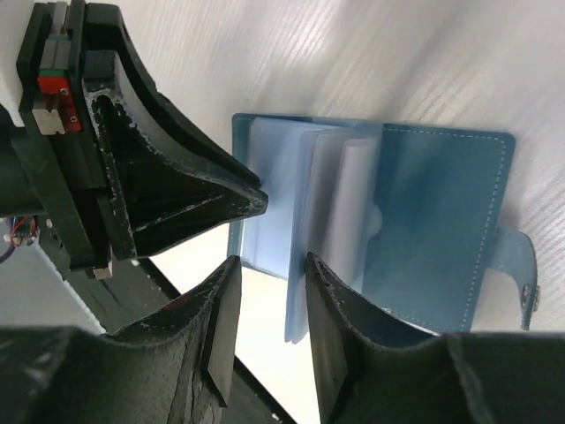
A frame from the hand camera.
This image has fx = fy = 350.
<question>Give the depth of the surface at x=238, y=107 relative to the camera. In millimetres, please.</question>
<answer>Approximately 224 mm.</answer>
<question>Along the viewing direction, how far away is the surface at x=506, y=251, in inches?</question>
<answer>Approximately 6.4 in.</answer>
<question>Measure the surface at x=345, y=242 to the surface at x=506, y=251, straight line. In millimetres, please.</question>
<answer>Approximately 75 mm.</answer>
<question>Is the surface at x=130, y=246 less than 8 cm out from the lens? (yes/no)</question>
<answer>No.</answer>
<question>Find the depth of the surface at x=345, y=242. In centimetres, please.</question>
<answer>Approximately 18.0 cm.</answer>
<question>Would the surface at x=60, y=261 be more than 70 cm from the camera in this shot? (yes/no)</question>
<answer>No.</answer>
